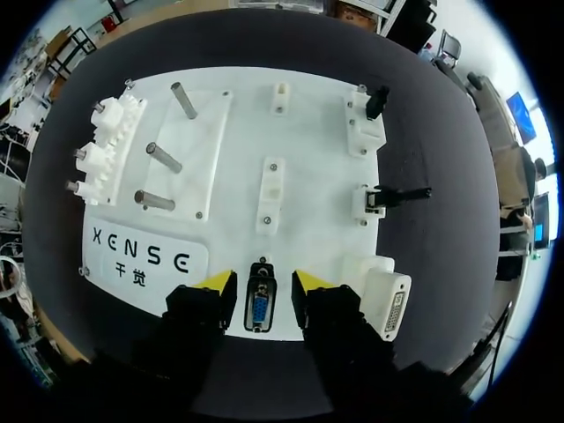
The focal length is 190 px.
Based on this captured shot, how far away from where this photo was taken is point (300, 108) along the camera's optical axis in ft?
0.49

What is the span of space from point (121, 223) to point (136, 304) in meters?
0.08

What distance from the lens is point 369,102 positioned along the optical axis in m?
0.12

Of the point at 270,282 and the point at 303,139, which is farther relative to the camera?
the point at 303,139

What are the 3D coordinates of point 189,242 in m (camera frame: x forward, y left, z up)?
(0.131, 0.063, -0.028)

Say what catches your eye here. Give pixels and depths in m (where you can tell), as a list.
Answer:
- black cable plug (398, 195)
- white board (291, 132): 0.147 m
- white multi-pin socket block (389, 302): 0.078 m
- black multi-pin plug (261, 310): 0.086 m

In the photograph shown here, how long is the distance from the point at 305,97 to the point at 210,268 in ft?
0.56

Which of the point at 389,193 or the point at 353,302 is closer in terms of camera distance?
the point at 353,302

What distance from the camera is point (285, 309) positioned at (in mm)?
131

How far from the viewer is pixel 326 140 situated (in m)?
0.15

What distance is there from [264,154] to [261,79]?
0.09 meters

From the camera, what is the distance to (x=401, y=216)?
0.15 metres

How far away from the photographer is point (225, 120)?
14.3cm

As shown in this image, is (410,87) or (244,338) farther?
(410,87)

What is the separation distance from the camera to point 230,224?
5.38 inches

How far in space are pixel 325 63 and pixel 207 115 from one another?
157 millimetres

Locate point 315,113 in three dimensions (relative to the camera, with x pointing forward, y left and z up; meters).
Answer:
(0.151, -0.040, 0.084)

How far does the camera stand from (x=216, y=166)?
141mm
